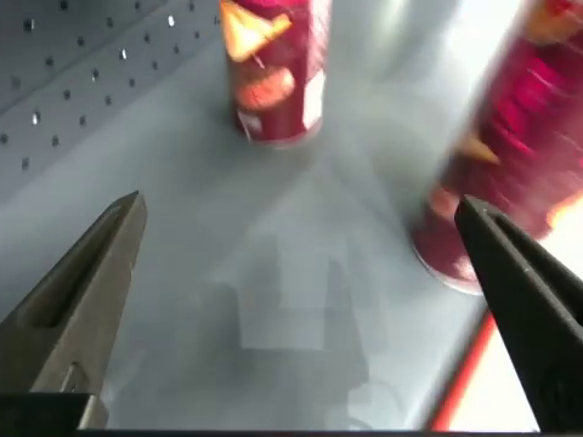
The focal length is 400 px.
Give me the depth of the spot at (413, 108). Give it in millimetres. Roughly is fine. Don't use digits.
=> Three hundred four millimetres
Give me the depth of the spot at (60, 185). Give it in millimetres. Roughly is fine. Don't use digits.
=> Two hundred seventy-three millimetres
Give me the depth of the spot at (52, 55). Give it in millimetres. Roughly is fine. Don't use digits.
=> Two hundred fifty-four millimetres
Give me the depth of the spot at (271, 296). Give it in millimetres. Roughly is fine. Don't use digits.
=> Two hundred twenty-four millimetres
Give me the depth of the spot at (228, 401). Give it in millimetres. Roughly is fine. Don't use digits.
=> One hundred ninety-four millimetres
Give me the depth of the spot at (339, 194). Give it in millimetres. Roughly is fine. Don't use digits.
=> Two hundred sixty-two millimetres
How far is the spot at (105, 72) from me, looking through this camera? Give it in millimetres. Roughly is fine. Don't use digits.
=> Two hundred ninety millimetres
